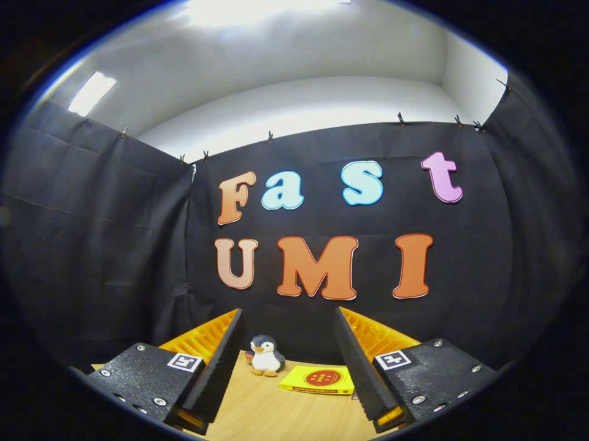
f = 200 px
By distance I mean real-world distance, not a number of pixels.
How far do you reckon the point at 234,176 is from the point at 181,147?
112.8 centimeters
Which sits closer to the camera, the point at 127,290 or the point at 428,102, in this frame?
the point at 127,290
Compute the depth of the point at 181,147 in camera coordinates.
175.4 centimeters
